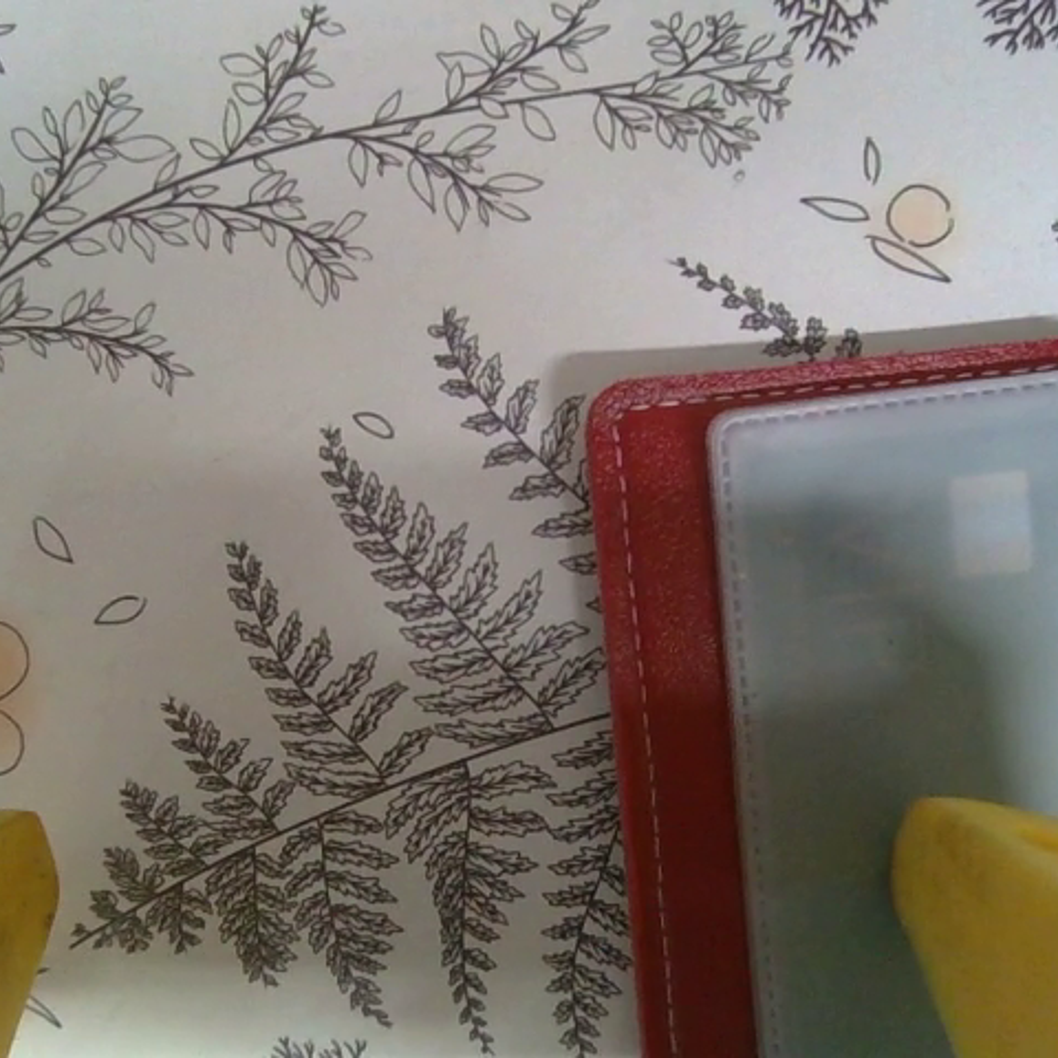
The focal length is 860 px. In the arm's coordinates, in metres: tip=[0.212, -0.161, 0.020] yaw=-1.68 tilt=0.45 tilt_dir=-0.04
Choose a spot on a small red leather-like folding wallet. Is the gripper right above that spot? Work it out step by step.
Small red leather-like folding wallet: at (651, 461)
Spot straight below the gripper: (478, 813)
Gap right in the picture ≈ 0.020 m
Gap up in the picture ≈ 0.041 m
Picture right, in the arm's axes = (cos(yaw), sin(yaw)) = (cos(-1.68), sin(-1.68)) = (-0.109, -0.994)
Picture up, in the arm's axes = (-sin(yaw), cos(yaw)) = (0.994, -0.109)
Move = gap right × picture right + gap up × picture up = 0.020 × (-0.109, -0.994) + 0.041 × (0.994, -0.109) = (0.039, -0.024) m
Target = tip + move = (0.212, -0.161) + (0.039, -0.024) = (0.251, -0.185) m
Distance to move = √(0.039² + (-0.024)²) = 0.046 m
Lined up (within 0.02 m)? 0.046 ≥ 0.02, so no
